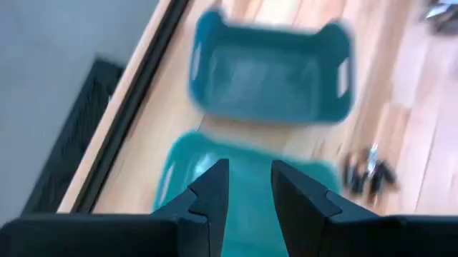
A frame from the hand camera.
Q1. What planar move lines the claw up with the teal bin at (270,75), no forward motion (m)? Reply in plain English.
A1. Jog 0.051 meters right and 0.013 meters up.

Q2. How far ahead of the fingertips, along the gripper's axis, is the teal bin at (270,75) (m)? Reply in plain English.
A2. 0.277 meters from the fingertips.

